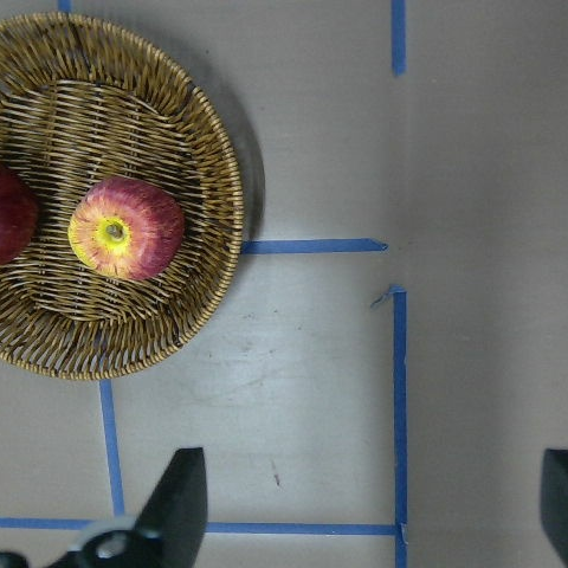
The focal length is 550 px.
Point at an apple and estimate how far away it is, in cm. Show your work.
Location: (126, 231)
Opposite edges: (78, 205), (174, 252)
Size in pixels = √((174 − 78)² + (252 − 205)²) = 107 px
Physical size ≈ 6.5 cm
Distance = focal length × physical size / size in pixels = 550 × 6.5 / 107 = 33.4 cm
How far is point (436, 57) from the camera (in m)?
0.373
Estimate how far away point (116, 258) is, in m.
0.351
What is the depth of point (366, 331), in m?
0.418
